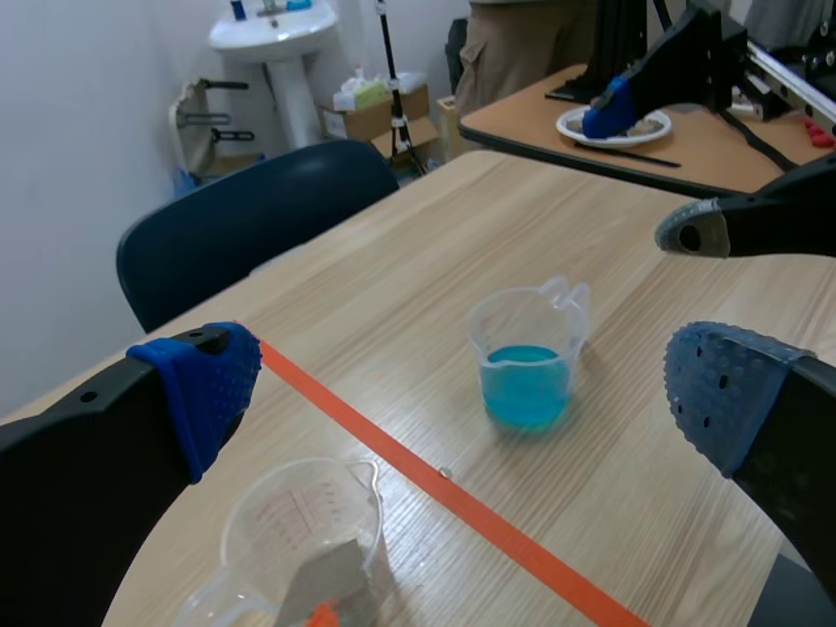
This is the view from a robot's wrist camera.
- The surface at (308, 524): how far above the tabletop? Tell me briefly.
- It's 3.1 cm up.
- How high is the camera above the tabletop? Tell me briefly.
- The camera is at 36.0 cm.
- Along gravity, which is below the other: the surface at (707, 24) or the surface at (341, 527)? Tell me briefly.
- It's the surface at (341, 527).
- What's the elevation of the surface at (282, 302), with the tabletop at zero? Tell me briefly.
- Its height is 0.0 cm.
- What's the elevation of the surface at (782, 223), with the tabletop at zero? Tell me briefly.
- Its height is 23.7 cm.
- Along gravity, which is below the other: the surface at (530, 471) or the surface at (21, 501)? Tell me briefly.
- It's the surface at (530, 471).
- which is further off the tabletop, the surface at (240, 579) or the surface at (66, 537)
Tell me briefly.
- The surface at (66, 537) is higher.
